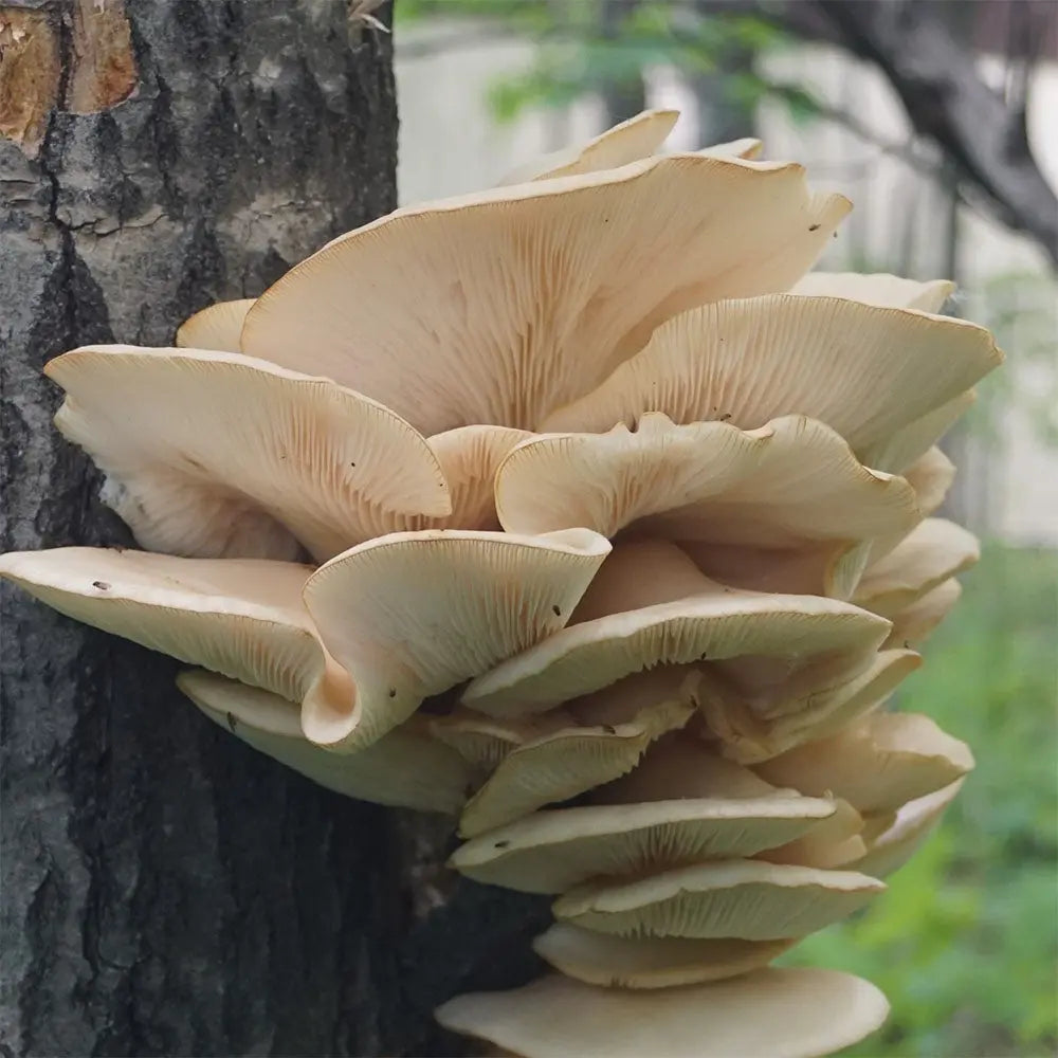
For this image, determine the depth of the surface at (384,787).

419 mm

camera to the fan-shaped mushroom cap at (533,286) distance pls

385 mm

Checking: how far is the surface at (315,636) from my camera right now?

364 mm

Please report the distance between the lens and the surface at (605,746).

388 mm

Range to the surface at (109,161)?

414 mm

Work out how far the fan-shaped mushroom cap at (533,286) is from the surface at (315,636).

96 mm

